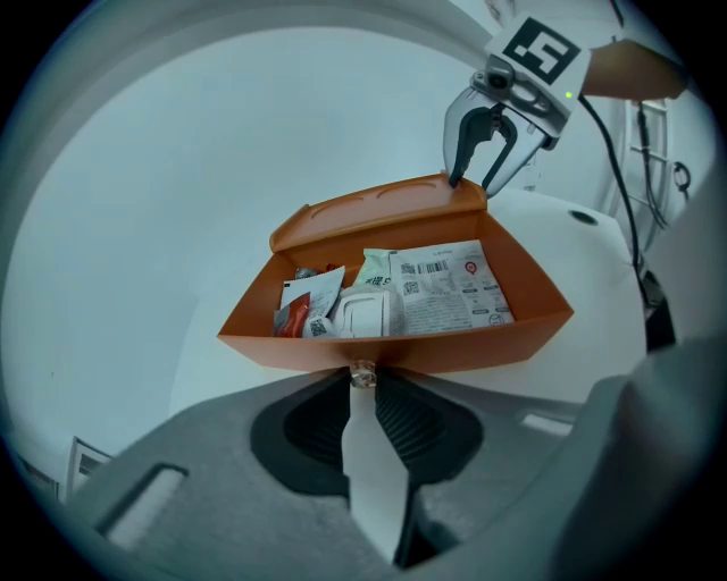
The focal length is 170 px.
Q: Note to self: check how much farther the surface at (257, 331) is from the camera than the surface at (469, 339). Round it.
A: Around 7 cm, I think.
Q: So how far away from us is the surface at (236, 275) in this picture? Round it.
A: About 29 cm.
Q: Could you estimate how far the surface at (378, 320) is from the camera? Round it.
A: The camera is 13 cm from the surface at (378, 320).
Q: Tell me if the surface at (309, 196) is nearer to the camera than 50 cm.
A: Yes.
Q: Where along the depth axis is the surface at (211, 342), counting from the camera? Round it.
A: The surface at (211, 342) sits about 17 cm away.
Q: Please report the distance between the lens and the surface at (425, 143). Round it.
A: That's 45 cm.
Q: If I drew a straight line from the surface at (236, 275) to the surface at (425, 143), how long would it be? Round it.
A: Around 66 cm.
